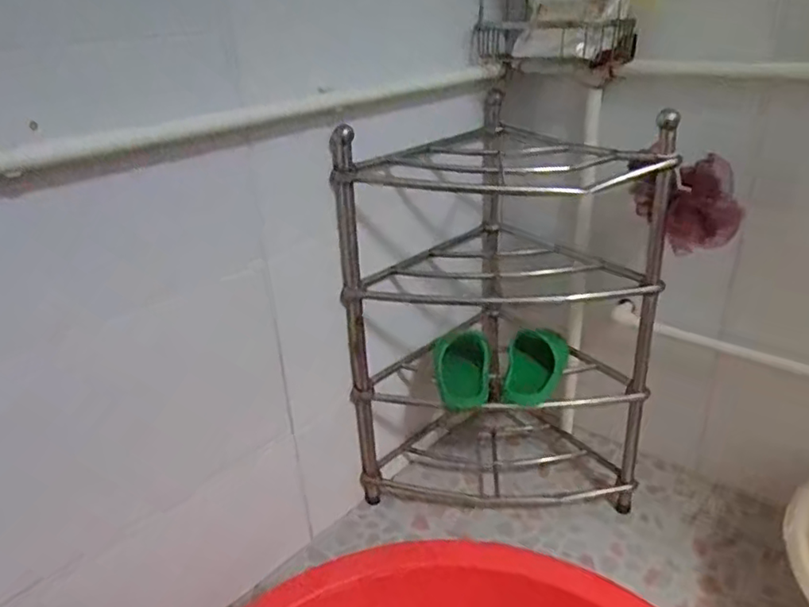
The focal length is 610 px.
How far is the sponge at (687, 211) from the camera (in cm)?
87.7
